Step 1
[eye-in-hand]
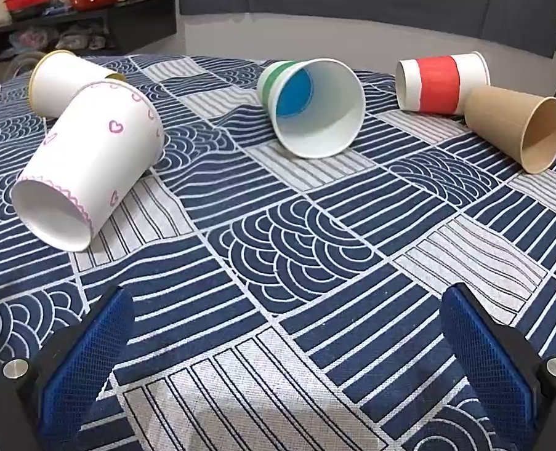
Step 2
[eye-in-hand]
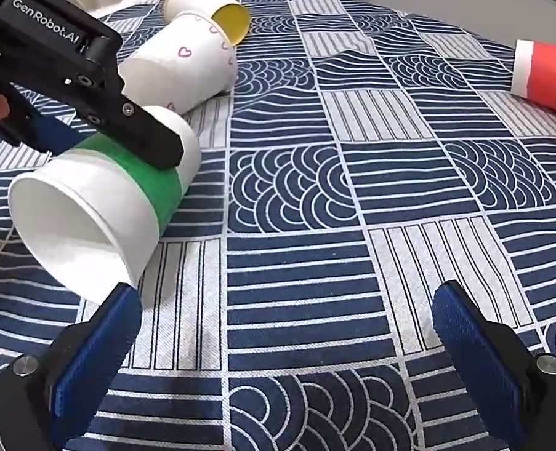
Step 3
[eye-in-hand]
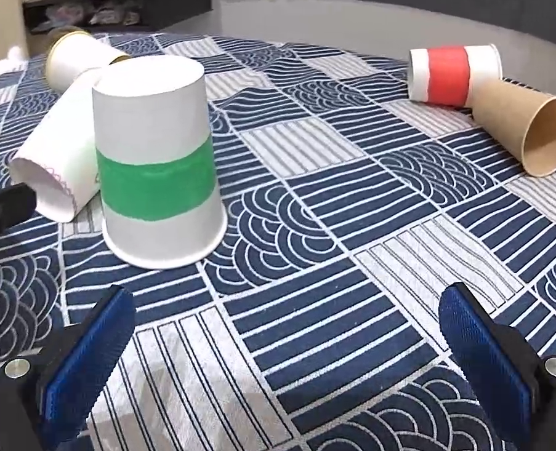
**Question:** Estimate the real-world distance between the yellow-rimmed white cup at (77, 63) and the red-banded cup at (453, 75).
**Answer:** about 0.366 m

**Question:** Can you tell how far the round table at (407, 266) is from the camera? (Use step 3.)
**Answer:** about 0.194 m

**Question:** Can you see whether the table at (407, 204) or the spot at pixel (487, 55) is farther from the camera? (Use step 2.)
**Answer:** the spot at pixel (487, 55)

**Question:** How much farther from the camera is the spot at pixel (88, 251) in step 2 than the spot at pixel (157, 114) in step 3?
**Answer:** 0.032 m

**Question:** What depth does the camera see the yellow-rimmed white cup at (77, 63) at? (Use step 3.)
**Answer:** about 0.309 m

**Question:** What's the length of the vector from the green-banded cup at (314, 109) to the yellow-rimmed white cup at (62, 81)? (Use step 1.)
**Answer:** about 0.236 m

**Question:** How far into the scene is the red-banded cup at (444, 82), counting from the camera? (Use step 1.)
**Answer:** about 0.332 m

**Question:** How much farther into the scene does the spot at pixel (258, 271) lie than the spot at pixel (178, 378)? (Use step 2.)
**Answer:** about 0.036 m

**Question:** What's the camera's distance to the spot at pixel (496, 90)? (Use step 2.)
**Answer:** about 0.299 m

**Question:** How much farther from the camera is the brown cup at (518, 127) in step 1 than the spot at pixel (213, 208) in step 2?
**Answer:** 0.044 m

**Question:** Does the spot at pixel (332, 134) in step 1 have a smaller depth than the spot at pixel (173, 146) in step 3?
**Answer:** no

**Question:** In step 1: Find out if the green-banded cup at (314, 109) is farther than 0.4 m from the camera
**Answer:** no

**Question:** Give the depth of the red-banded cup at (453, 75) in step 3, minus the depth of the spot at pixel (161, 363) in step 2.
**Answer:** 0.162 m

